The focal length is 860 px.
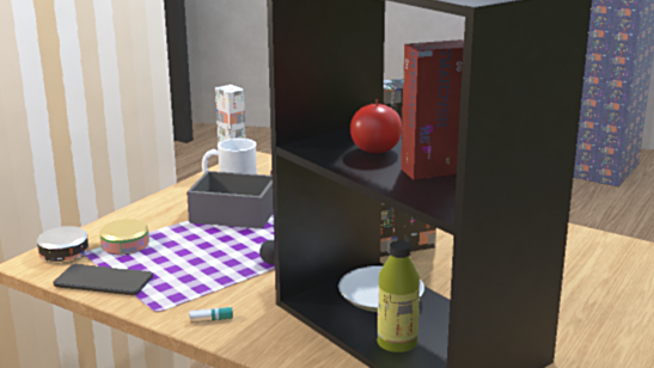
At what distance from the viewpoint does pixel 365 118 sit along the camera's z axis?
1200 mm

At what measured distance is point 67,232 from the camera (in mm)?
1542

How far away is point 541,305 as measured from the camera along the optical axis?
1.15 m

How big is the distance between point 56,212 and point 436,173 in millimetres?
1086

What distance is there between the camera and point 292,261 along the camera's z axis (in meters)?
1.35

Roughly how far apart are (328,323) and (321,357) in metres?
0.08

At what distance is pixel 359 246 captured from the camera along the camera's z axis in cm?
143.8

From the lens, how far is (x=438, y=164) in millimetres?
1140

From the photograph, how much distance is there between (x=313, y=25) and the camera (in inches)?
48.87

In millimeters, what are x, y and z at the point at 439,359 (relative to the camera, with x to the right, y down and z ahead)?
(159, 247, 1205)

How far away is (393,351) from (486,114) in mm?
423

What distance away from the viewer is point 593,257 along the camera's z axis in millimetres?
1517

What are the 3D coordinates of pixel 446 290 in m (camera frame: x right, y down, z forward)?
(0.198, 0.177, 1.410)
